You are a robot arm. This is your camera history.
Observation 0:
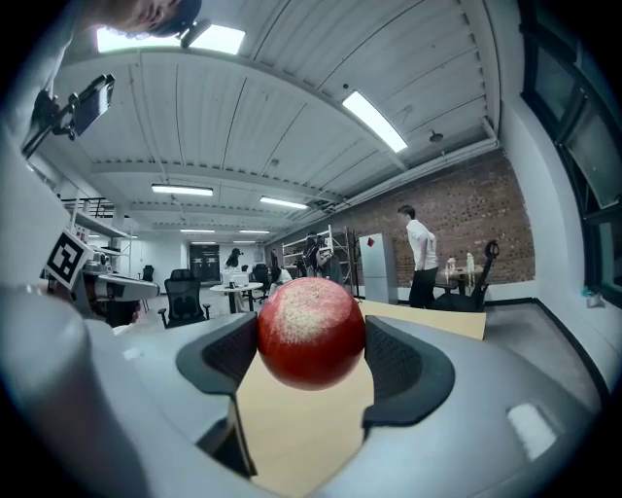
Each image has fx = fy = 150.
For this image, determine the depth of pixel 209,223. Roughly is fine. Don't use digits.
Fifteen feet
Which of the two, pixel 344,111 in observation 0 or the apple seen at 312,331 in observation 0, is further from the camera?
Pixel 344,111 in observation 0
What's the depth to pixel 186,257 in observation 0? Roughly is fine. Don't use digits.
Fifteen feet
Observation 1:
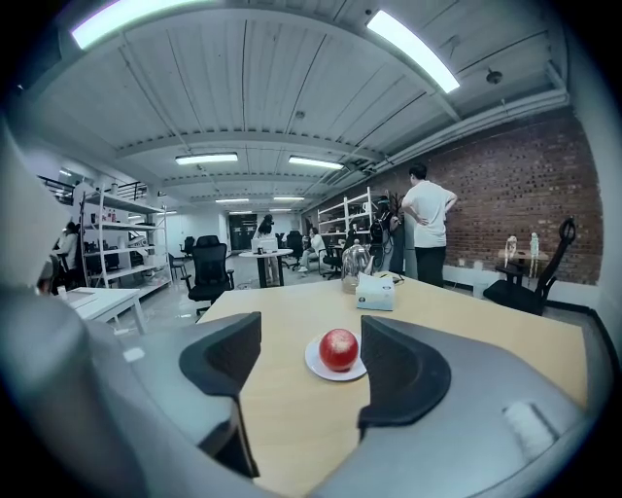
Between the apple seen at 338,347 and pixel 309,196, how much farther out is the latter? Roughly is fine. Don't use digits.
Sixteen feet
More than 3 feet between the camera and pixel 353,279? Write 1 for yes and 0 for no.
0
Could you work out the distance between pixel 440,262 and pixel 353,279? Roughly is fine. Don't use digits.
Four feet
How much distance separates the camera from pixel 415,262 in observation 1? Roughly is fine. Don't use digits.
Seven feet
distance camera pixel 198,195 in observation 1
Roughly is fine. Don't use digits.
Fifteen feet
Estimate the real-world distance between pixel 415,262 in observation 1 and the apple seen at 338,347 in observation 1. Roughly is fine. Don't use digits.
Eight feet
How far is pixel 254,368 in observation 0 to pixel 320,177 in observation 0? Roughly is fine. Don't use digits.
Ten feet
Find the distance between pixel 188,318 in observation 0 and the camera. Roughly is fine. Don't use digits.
Five feet
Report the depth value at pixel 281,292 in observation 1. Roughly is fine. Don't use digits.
Two feet
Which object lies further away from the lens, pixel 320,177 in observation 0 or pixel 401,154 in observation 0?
Pixel 320,177 in observation 0
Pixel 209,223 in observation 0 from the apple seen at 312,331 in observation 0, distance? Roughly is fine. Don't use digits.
Twenty feet
